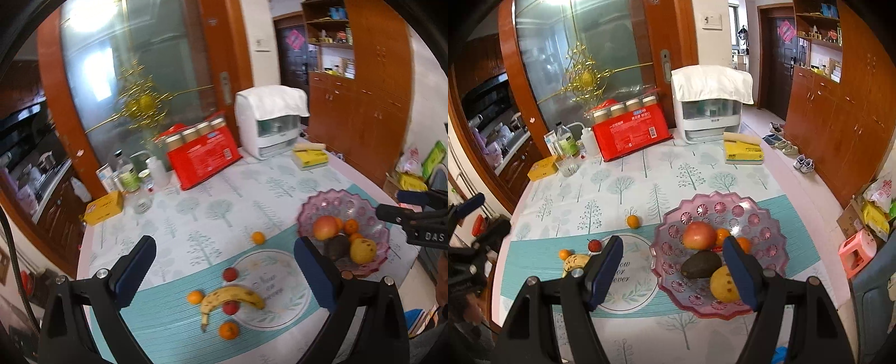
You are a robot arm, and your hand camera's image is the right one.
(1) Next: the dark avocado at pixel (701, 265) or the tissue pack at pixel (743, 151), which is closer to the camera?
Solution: dark avocado
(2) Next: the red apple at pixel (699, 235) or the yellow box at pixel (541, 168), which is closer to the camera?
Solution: red apple
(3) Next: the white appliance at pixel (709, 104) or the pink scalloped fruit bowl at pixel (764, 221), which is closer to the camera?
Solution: pink scalloped fruit bowl
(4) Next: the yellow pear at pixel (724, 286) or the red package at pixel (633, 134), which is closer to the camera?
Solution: yellow pear
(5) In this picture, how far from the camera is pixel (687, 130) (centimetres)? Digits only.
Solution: 59.6
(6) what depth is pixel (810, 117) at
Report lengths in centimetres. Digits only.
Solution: 130.2
